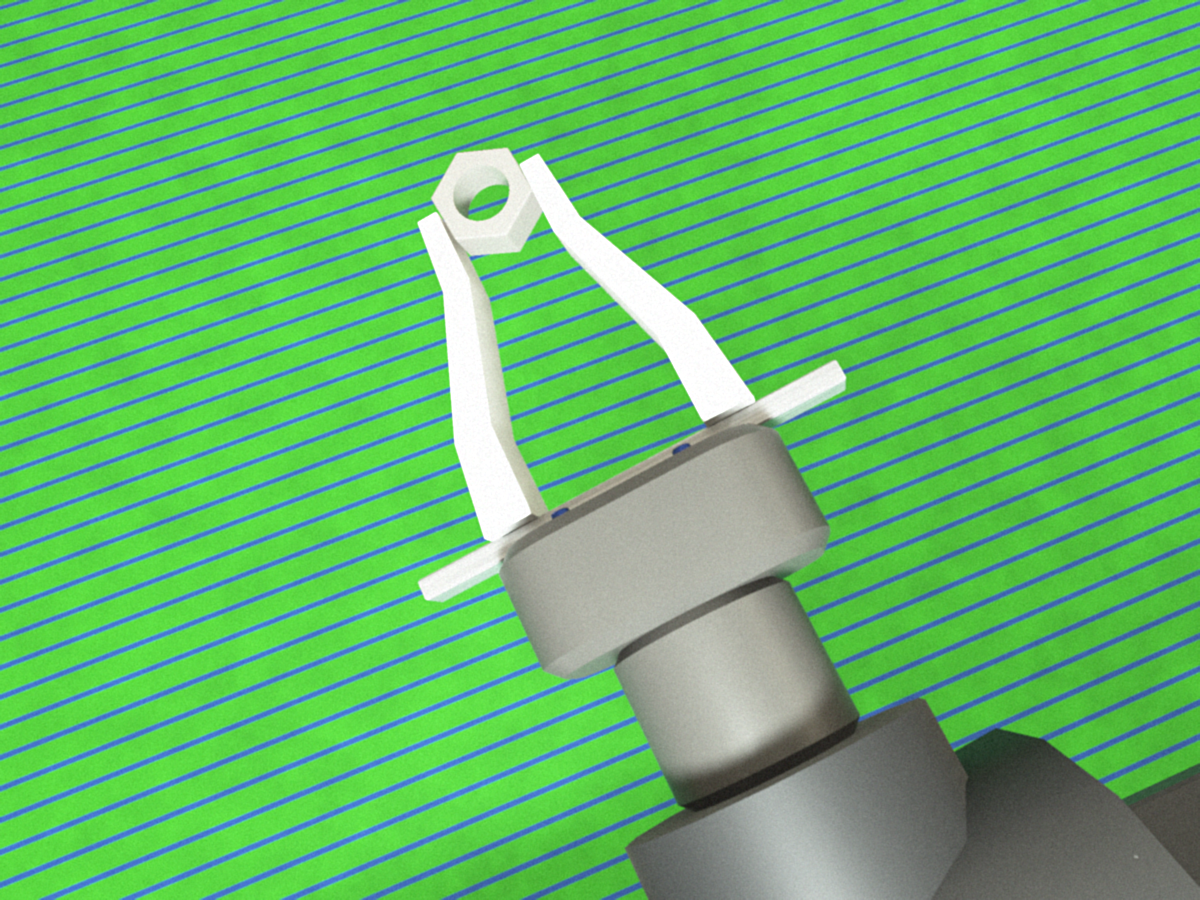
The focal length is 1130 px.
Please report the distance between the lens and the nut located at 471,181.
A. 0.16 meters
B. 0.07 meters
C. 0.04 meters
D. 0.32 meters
D. 0.32 meters
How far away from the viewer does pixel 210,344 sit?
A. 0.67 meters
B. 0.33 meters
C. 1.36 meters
C. 1.36 meters
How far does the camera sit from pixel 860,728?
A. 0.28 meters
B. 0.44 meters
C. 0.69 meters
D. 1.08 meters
A. 0.28 meters
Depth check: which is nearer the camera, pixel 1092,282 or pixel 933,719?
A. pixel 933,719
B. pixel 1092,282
A. pixel 933,719
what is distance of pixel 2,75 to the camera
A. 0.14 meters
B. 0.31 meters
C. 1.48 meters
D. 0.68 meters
C. 1.48 meters
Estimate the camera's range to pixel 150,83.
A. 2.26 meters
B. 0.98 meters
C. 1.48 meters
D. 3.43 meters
C. 1.48 meters
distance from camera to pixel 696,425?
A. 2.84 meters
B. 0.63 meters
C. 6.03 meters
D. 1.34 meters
D. 1.34 meters
